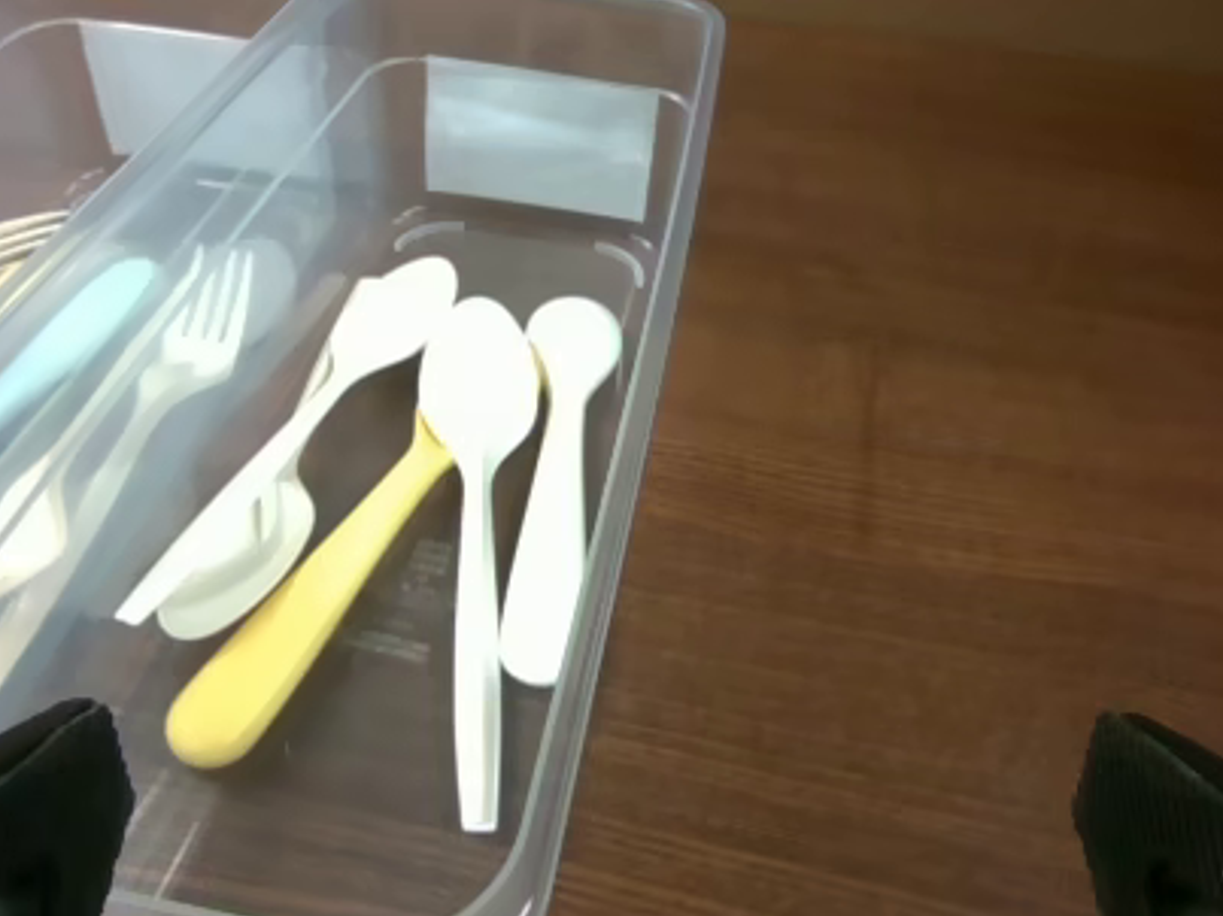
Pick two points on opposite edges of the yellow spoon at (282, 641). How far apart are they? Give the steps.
Physical size ≈ 10.6 cm
Edge pixels: (181, 760), (446, 451)
Size in the image = √((446 - 181)² + (760 - 451)²) = 407 px
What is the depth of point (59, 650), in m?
0.255
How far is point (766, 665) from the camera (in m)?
0.266
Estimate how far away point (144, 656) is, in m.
0.254
